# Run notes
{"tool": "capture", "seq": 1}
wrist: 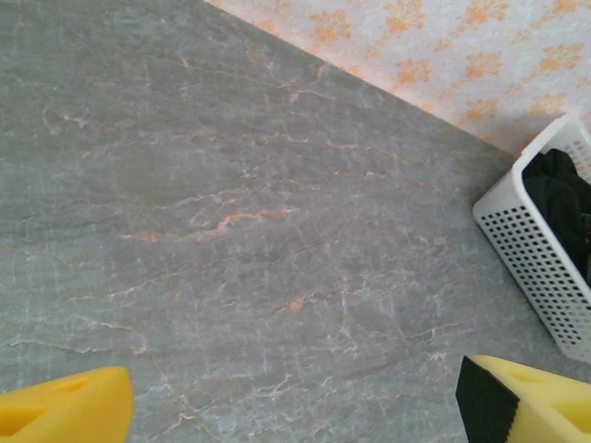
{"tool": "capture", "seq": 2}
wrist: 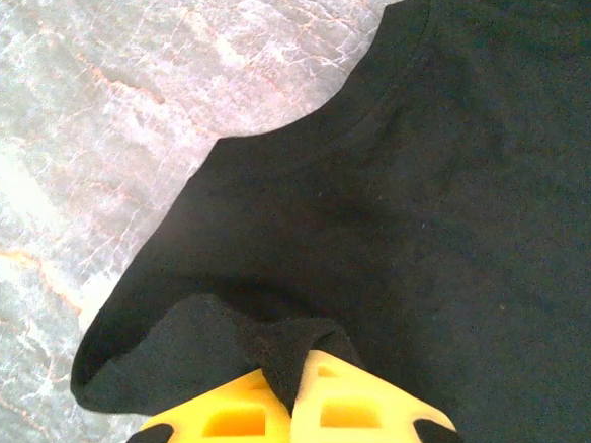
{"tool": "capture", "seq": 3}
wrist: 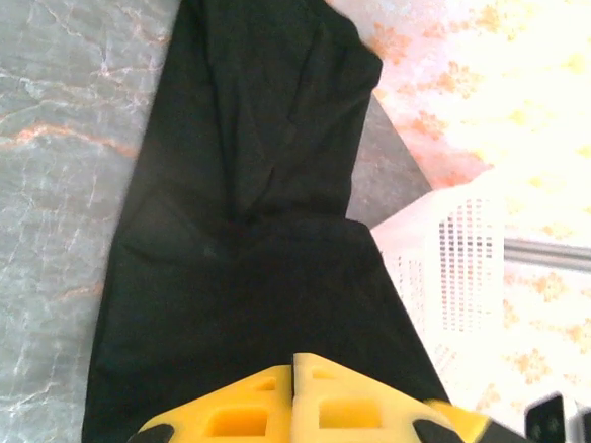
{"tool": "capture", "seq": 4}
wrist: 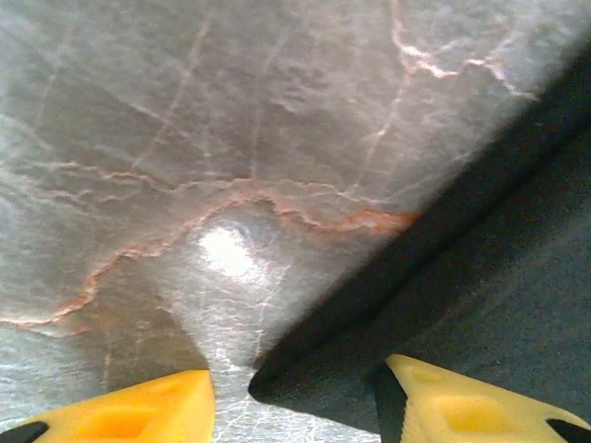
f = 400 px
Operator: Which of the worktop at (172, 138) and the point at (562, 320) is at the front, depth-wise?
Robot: the worktop at (172, 138)
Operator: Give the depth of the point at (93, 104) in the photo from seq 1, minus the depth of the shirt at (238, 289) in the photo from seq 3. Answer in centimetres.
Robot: 5.3 cm
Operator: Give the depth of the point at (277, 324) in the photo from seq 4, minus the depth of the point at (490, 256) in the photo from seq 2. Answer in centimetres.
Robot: -15.2 cm
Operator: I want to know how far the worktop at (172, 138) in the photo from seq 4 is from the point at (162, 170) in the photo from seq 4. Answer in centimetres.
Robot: around 0.5 cm
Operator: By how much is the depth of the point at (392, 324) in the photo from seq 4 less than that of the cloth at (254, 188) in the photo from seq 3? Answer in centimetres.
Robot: 26.9 cm
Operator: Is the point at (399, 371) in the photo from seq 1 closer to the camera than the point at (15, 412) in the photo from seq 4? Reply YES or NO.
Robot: NO
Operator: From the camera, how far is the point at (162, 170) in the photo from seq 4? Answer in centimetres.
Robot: around 6.0 cm
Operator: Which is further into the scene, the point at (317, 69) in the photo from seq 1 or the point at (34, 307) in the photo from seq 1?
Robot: the point at (317, 69) in the photo from seq 1
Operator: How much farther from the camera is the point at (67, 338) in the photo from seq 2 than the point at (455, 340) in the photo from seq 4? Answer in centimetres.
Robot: 13.4 cm
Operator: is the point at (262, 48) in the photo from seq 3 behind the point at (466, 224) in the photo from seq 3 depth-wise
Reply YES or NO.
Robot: NO
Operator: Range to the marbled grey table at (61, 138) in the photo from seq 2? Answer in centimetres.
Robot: around 22.5 cm
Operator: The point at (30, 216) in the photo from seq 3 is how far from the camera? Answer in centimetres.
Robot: around 24.5 cm
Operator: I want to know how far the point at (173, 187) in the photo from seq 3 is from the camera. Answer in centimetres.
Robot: around 31.2 cm
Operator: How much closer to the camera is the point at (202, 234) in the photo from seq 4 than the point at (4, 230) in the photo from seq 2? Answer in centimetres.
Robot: 15.6 cm
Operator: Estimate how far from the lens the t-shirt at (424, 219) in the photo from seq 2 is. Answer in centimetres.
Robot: around 23.6 cm
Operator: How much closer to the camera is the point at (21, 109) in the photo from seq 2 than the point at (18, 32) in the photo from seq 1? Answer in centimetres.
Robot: 14.4 cm
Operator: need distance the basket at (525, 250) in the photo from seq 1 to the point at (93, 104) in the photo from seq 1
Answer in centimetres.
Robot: around 55.4 cm
